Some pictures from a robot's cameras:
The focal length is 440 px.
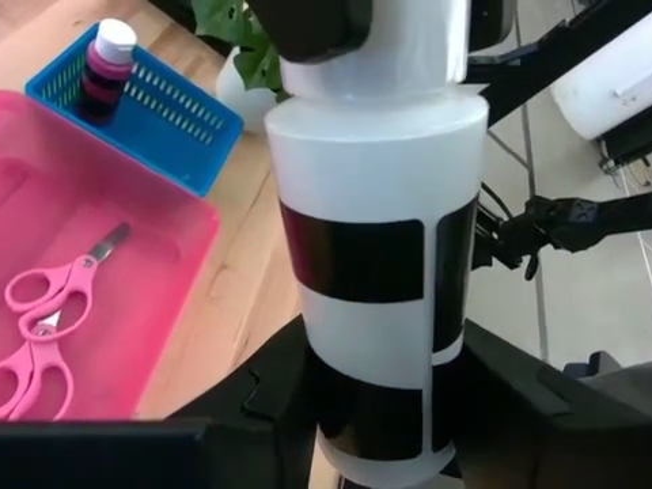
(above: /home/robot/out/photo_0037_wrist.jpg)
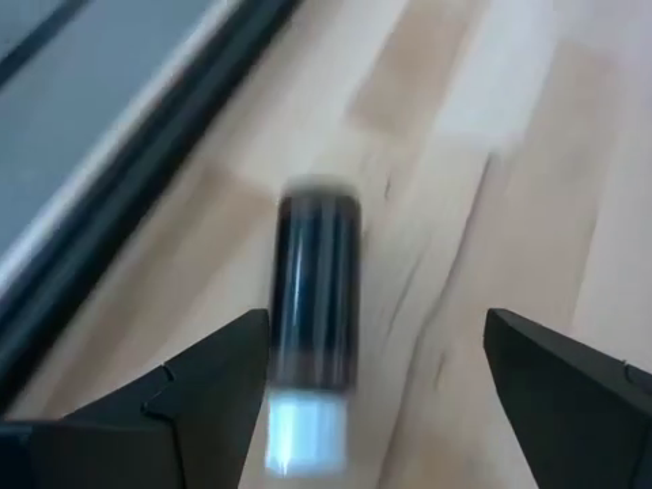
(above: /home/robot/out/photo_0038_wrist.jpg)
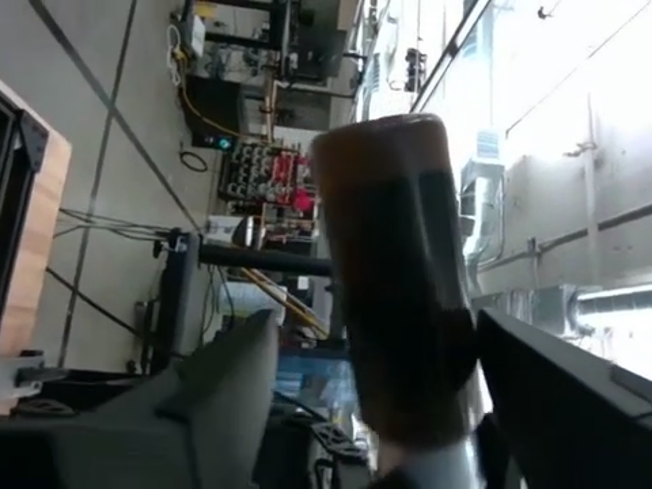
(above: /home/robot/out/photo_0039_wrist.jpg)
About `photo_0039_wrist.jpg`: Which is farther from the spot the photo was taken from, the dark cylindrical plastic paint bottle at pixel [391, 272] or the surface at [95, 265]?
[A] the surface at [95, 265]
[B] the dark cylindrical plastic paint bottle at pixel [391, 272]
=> A
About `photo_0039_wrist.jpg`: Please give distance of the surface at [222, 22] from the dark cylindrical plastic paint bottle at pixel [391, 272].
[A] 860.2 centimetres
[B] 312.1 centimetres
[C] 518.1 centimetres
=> C
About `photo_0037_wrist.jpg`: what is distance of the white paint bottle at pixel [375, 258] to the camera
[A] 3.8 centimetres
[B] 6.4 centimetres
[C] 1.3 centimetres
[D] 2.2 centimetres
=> B
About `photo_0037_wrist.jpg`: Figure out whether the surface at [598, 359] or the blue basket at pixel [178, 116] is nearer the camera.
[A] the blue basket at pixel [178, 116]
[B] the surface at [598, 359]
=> A
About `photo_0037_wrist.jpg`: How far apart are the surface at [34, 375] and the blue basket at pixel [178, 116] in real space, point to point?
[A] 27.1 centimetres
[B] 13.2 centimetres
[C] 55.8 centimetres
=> A
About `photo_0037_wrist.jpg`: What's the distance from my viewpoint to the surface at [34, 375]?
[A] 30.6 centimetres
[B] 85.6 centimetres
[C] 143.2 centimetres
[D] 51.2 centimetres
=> A
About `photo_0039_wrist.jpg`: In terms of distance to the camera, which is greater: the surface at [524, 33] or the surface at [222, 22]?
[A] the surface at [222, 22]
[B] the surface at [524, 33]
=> A
